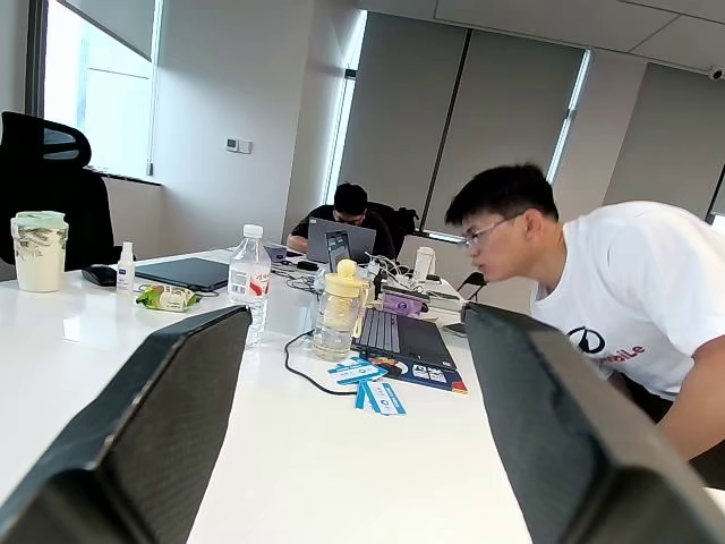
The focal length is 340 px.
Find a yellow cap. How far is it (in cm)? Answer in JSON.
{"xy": [341, 283], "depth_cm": 63.8}
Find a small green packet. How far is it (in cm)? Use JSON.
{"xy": [156, 297], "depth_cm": 73.0}
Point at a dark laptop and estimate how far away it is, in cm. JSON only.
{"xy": [403, 339], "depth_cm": 84.3}
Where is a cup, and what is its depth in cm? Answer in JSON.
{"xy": [39, 231], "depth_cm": 67.0}
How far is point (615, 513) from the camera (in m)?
0.050
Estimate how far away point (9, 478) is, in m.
0.291
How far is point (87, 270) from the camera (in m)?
0.822
